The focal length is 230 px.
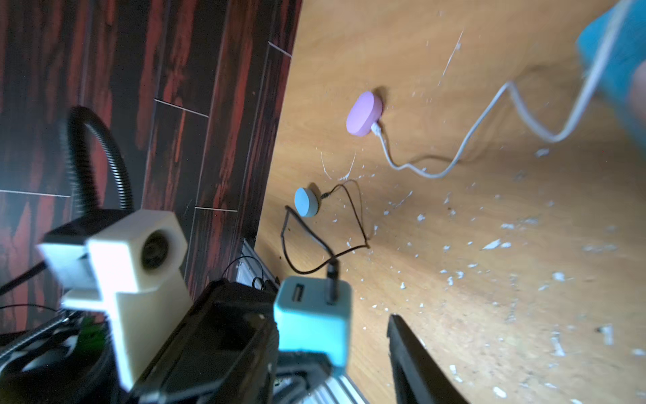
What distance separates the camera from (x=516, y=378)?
18.2 centimetres

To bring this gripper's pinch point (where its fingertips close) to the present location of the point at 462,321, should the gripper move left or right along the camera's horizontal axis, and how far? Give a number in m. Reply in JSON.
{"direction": "right", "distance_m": 0.129}

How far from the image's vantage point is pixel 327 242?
0.39m

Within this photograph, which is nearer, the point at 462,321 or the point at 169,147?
the point at 462,321

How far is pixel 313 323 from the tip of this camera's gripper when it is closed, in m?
0.01

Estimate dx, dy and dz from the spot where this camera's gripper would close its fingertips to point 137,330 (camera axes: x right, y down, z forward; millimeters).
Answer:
(-91, 7, 12)

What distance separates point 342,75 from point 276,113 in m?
0.33

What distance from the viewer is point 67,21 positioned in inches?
16.05

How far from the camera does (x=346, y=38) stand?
16.41 inches

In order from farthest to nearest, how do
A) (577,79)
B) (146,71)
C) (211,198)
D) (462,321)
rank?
(211,198) > (146,71) > (462,321) > (577,79)

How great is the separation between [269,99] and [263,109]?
3.5cm

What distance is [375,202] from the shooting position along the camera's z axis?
316 millimetres

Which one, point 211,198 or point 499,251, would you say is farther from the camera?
point 211,198

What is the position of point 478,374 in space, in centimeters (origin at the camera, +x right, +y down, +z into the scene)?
(13.5, 14.6, 20.2)

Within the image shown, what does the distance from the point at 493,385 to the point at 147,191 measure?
0.68 m

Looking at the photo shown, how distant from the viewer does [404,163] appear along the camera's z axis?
28.7cm

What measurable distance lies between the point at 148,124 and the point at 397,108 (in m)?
0.54

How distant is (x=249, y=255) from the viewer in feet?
2.16

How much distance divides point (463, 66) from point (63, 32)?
66.2 cm

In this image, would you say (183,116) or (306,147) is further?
(183,116)

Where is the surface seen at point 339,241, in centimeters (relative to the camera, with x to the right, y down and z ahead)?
(2.1, 6.2, 36.5)

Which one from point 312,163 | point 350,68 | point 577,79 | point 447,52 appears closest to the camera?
point 577,79

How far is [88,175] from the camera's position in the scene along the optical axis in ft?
0.32

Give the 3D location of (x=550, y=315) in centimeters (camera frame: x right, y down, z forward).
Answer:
(17.0, 8.2, 17.1)

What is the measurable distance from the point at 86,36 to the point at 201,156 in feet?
0.90

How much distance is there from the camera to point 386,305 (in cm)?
28.4

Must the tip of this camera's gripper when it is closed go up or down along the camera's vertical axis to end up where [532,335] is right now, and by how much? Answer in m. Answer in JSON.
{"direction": "down", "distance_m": 0.049}
